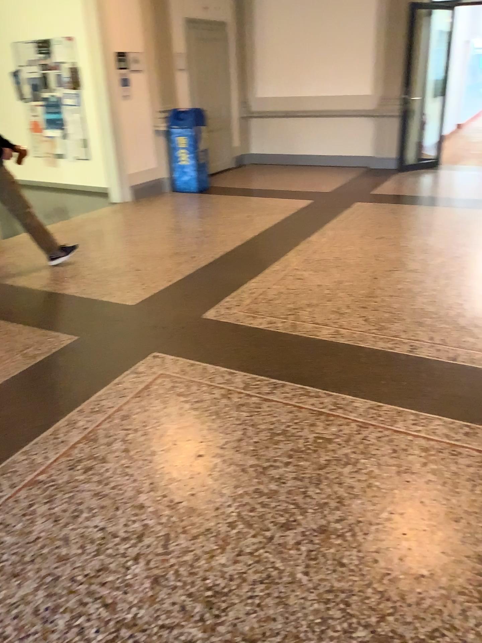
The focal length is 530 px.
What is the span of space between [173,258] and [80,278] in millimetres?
825

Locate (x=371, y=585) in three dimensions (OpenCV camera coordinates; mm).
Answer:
(406, 836, 1648)

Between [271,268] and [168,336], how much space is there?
4.58 feet

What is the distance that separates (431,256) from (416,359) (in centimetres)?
190

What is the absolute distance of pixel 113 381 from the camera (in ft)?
9.24

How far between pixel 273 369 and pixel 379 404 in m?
0.60

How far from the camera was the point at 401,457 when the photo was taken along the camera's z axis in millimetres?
2189

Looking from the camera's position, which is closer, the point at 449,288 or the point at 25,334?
the point at 25,334

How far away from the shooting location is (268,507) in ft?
6.44

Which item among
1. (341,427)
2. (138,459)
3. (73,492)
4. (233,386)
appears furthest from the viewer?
(233,386)

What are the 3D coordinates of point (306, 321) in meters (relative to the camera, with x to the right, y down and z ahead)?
(0.42, 0.04, 3.41)

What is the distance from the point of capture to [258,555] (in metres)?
1.77

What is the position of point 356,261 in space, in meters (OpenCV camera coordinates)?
(0.98, -0.45, 4.49)

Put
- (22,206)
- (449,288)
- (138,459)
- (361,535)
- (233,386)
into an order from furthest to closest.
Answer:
(22,206)
(449,288)
(233,386)
(138,459)
(361,535)

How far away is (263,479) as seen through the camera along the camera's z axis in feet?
6.90

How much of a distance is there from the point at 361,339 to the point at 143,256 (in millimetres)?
2390

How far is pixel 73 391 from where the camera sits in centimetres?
275

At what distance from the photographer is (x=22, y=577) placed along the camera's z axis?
5.69 feet

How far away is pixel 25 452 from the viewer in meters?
2.30

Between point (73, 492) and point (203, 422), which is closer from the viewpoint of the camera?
point (73, 492)

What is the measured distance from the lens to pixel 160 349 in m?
3.13

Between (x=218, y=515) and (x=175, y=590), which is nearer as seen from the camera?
(x=175, y=590)

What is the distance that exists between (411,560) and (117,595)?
0.94 metres
